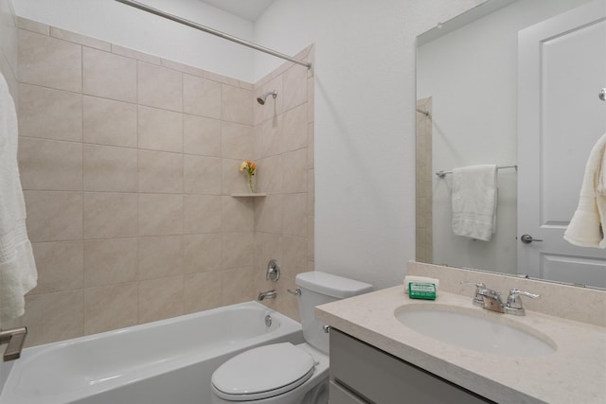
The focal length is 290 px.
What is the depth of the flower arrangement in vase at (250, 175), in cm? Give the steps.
Opposite edges: (251, 161), (251, 192)
Real size ≈ 25.0 cm
Apparent size = 192 - 161 = 31 px
Depth = focal length · real size / apparent size = 290 · 25.0 / 31 = 233.9 cm
